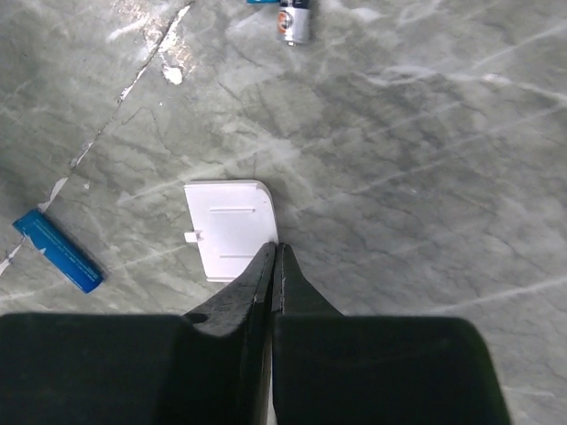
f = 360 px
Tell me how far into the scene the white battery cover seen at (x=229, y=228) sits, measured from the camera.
Roughly 14.7 centimetres.
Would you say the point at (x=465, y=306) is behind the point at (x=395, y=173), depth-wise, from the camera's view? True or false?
True.
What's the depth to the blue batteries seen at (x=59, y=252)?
Roughly 15.6 centimetres.
